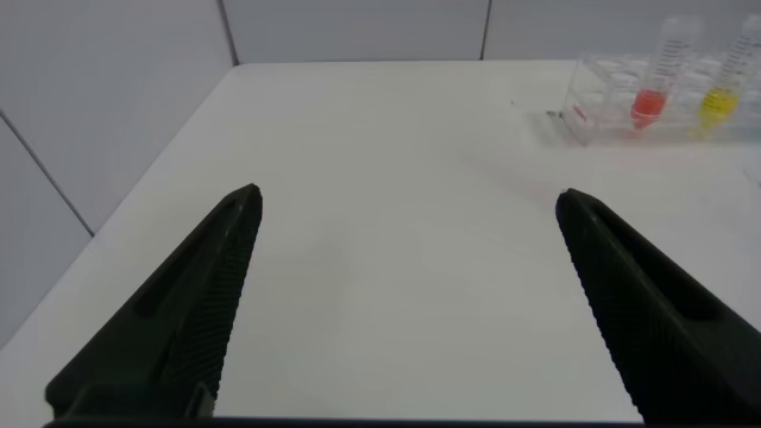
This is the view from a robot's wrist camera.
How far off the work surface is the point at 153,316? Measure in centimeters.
about 17.2 centimeters
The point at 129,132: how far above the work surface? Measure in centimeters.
about 4.6 centimeters
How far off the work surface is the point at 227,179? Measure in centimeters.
about 0.0 centimeters
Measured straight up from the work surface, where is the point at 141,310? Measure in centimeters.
about 17.2 centimeters
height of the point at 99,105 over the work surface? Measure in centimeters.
about 8.3 centimeters
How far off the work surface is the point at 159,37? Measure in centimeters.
about 9.8 centimeters
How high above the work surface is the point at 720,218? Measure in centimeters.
about 0.0 centimeters
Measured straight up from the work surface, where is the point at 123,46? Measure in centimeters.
about 11.1 centimeters
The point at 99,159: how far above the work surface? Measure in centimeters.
about 4.7 centimeters
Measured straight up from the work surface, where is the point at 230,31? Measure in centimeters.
about 4.8 centimeters
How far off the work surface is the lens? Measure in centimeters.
about 23.5 centimeters
